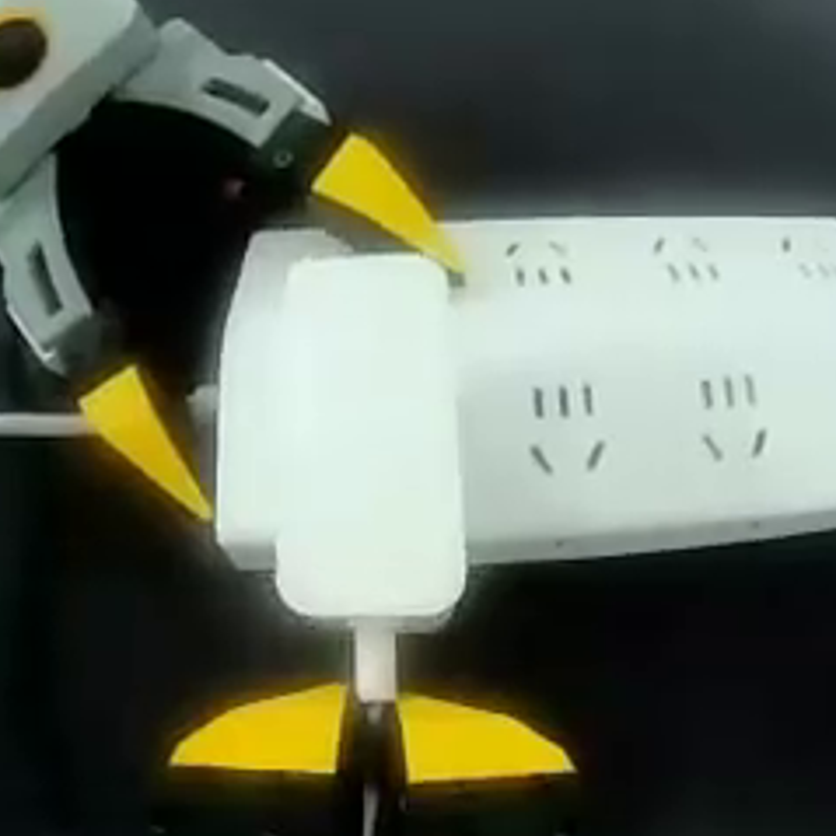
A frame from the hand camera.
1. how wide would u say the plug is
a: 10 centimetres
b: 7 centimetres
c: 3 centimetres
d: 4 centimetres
c
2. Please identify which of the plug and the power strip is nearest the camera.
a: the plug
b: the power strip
a
